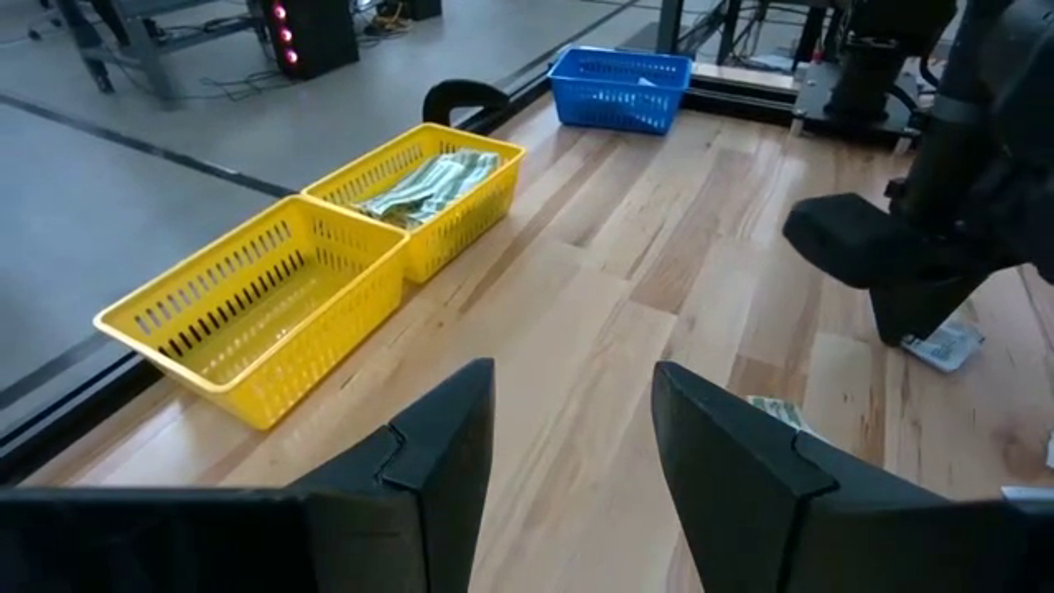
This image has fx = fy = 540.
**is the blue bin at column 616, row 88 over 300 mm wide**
No.

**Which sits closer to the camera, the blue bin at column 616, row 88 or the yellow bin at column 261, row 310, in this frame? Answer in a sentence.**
The yellow bin is nearer.

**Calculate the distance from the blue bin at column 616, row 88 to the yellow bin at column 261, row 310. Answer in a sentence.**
They're about 427 mm apart.

